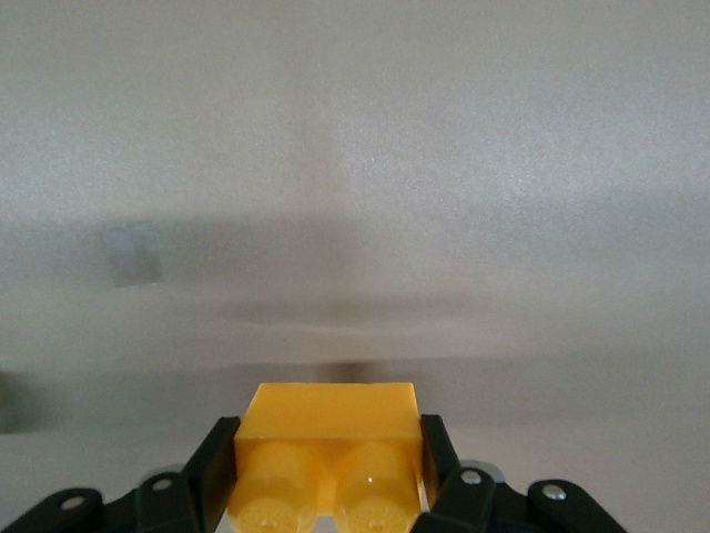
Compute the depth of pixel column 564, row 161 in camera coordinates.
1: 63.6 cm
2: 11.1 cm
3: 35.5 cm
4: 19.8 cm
4
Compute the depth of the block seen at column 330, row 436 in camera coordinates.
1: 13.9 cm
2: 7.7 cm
1
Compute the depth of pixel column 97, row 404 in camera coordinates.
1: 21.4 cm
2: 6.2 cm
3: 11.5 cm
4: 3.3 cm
1
